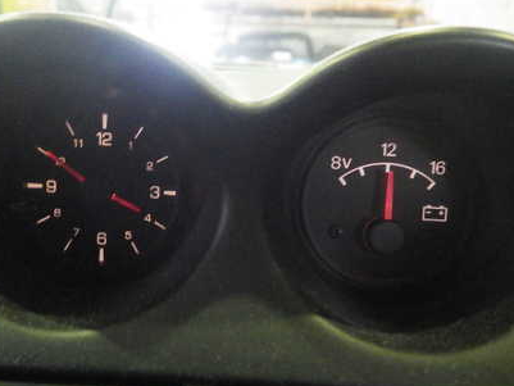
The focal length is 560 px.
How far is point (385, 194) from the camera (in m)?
0.197
